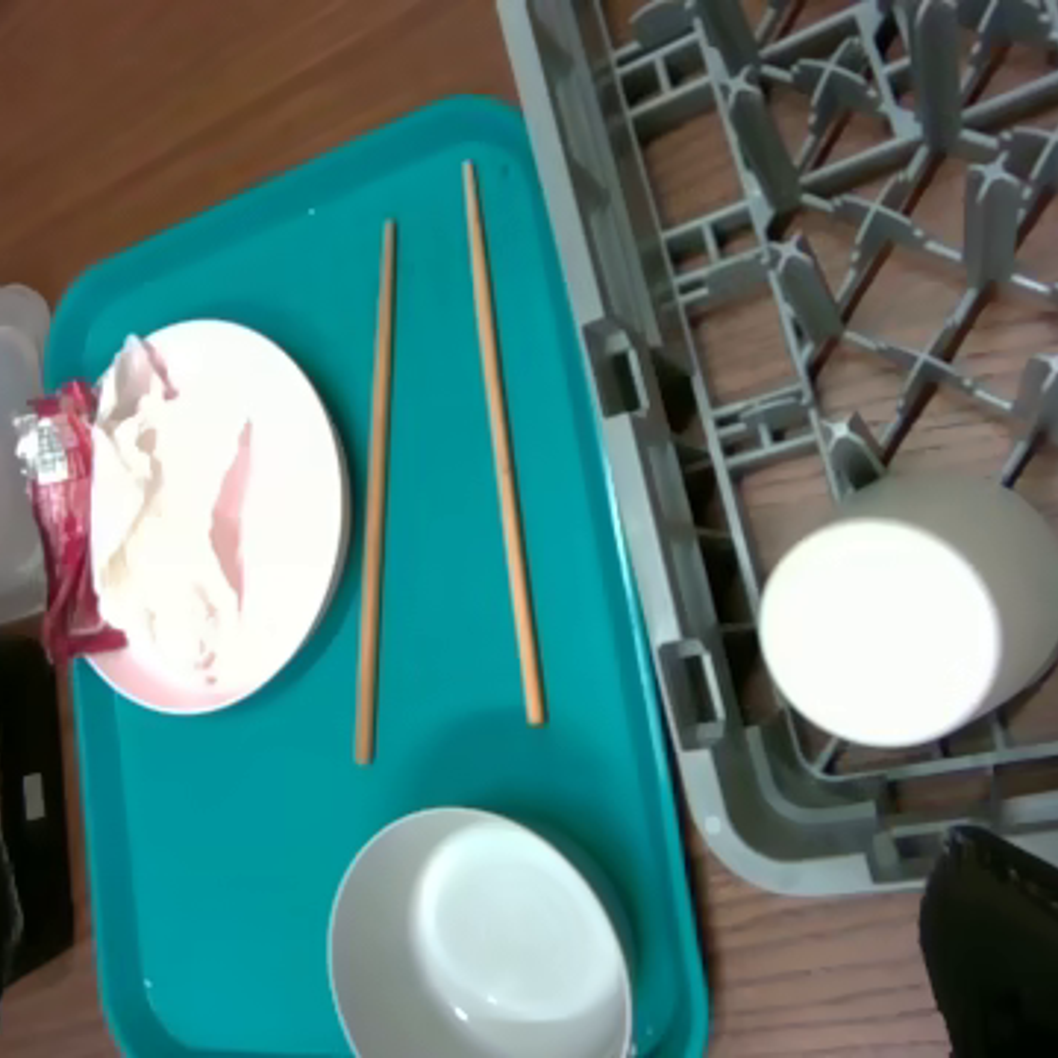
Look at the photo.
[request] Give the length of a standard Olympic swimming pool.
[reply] 50 metres
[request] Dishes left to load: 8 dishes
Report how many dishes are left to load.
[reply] There are 8 dishes left to load.
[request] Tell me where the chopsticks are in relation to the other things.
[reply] The chopsticks are on the teal tray, between the plate and the grey rack.
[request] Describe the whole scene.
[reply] A teal tray on a wooden surface holds a white plate with a crumpled tissue and a red wrapper, two wooden chopsticks and a white bowl. Beside it is a grey dish rack with a white cup lying in it. Dark parts show at the lower left and lower right edges of the view.
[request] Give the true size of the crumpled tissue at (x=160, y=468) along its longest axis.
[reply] 14.8 cm
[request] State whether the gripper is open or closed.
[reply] It looks open.
